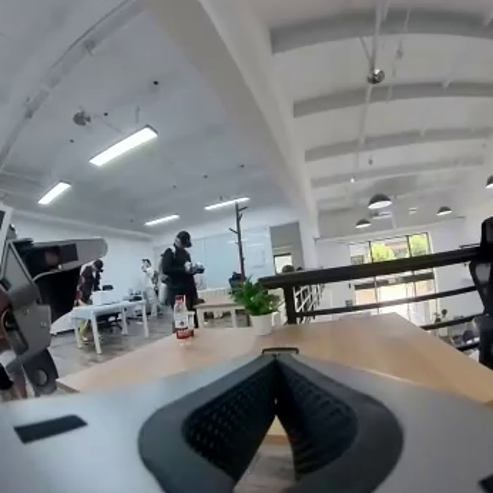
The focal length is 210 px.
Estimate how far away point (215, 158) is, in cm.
477.4
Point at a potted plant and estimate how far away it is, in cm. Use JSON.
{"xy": [252, 297], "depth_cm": 97.3}
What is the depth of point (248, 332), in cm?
107.0
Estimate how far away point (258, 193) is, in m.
6.329
